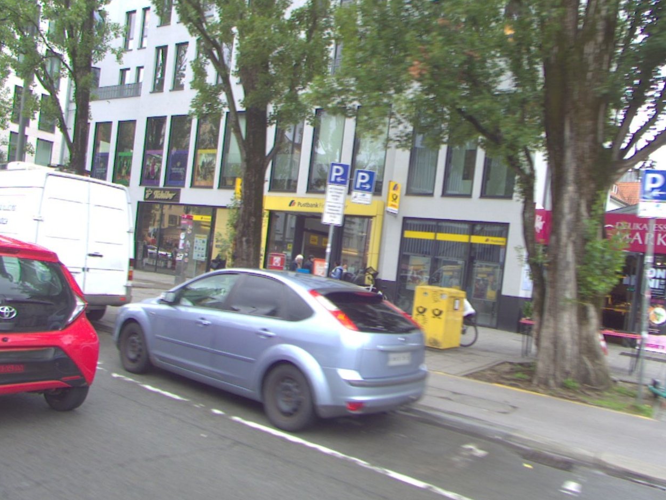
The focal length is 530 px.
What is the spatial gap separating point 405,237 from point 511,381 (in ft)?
37.9

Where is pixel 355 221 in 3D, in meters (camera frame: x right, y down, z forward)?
(1.00, -1.17, 23.05)

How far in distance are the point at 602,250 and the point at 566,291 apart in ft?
2.83

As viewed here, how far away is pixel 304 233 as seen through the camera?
25.3 metres

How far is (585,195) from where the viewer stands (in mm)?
8452

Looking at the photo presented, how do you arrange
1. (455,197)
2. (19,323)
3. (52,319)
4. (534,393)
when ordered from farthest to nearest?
(455,197) > (534,393) > (52,319) > (19,323)

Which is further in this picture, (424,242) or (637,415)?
(424,242)

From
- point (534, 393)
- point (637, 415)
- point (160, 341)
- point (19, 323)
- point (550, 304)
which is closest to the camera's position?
point (19, 323)

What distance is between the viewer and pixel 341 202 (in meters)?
10.7

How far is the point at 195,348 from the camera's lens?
5.83m

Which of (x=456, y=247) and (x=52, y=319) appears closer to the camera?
(x=52, y=319)

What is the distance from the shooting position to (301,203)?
22833mm

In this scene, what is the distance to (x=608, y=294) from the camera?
8711mm

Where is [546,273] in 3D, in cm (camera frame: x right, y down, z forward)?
(364, 38, 874)

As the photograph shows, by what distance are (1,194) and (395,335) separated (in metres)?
7.78

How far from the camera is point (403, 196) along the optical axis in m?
20.0

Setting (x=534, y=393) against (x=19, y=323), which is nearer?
(x=19, y=323)

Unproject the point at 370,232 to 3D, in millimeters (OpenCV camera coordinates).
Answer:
(1692, -740, 23394)

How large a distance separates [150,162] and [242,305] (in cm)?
2485

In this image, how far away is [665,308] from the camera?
16.2 metres

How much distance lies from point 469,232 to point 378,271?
3.84m

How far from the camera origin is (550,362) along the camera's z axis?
8.47 meters

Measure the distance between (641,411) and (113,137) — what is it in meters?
30.4
